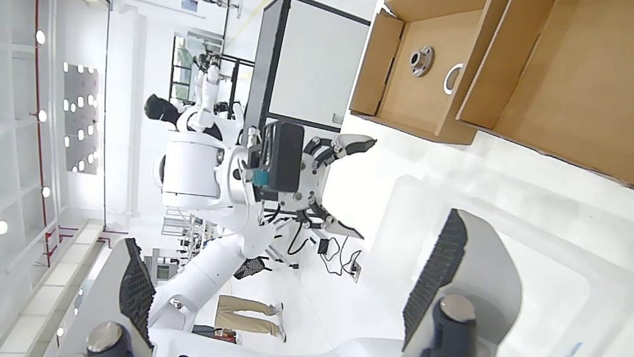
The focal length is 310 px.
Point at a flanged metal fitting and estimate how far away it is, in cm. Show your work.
Pixel: (419, 60)
Endpoints: (415, 75), (427, 45)
Apparent span = sqrt((427 - 415)**2 + (75 - 45)**2) = 32 px
Physical span ~ 5.8 cm
Distance from the camera = focal length * physical span / apparent span = 310 * 5.8 / 32 = 56.2 cm
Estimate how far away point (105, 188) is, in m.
5.573
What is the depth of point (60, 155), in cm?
521.4
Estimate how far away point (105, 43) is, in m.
4.811
